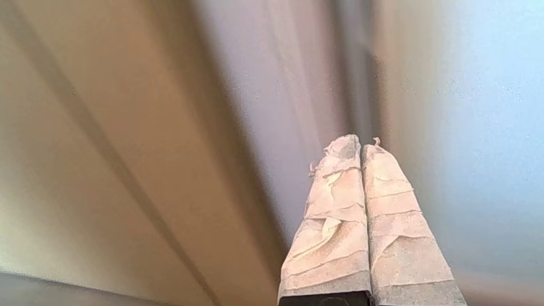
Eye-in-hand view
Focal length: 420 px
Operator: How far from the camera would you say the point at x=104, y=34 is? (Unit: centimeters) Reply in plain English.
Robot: The z-distance from the camera to the point at x=104, y=34 is 43.9 centimeters.
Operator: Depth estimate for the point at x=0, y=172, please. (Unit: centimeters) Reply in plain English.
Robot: The point at x=0, y=172 has a depth from the camera of 73.4 centimeters.
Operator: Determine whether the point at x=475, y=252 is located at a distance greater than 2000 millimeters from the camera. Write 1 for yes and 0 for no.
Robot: 0
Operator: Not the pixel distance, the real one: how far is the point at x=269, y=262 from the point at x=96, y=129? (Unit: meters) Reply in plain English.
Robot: Between the point at x=269, y=262 and the point at x=96, y=129, the distance is 0.316 meters.
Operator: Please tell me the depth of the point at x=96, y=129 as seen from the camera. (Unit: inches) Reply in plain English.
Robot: The camera sees the point at x=96, y=129 at a depth of 21.9 inches.
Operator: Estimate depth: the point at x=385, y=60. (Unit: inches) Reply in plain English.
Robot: Relative to the camera, the point at x=385, y=60 sits at a depth of 19.9 inches.
